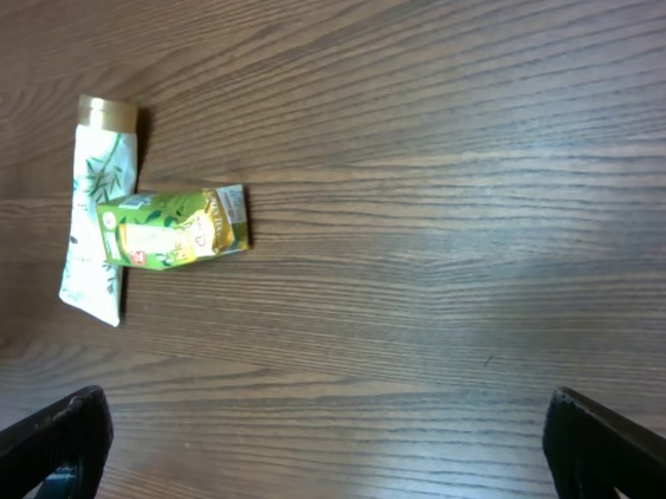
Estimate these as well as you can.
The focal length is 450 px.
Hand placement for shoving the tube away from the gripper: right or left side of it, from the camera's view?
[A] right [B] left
A
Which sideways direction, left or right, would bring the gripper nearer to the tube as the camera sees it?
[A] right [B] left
B
